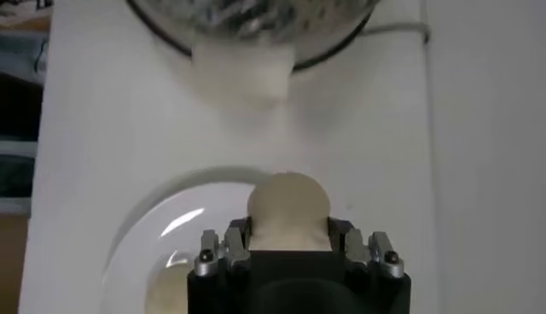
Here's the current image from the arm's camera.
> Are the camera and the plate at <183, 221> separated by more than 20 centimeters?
yes
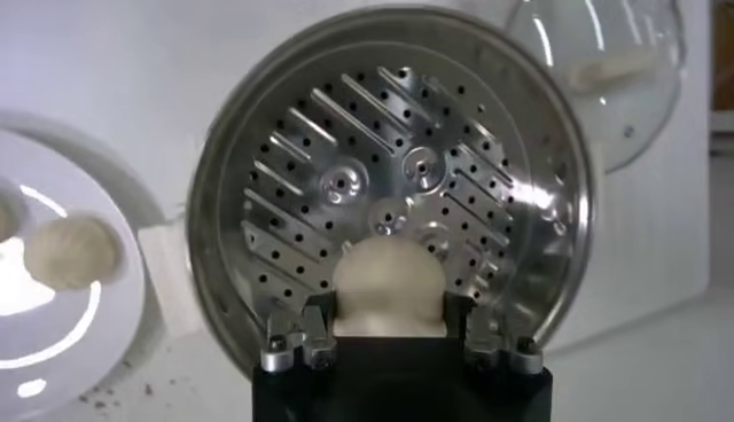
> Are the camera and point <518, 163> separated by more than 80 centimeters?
no
